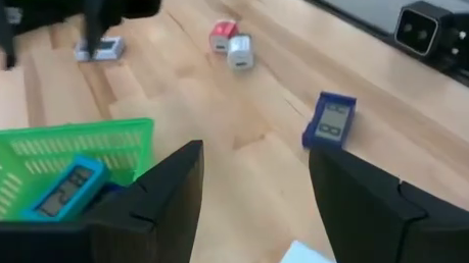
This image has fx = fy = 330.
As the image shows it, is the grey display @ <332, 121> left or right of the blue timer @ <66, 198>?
right
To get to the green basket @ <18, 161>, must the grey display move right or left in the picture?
left
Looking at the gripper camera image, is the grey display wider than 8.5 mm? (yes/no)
yes
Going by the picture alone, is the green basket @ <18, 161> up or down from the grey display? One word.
down
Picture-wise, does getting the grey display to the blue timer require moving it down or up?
down
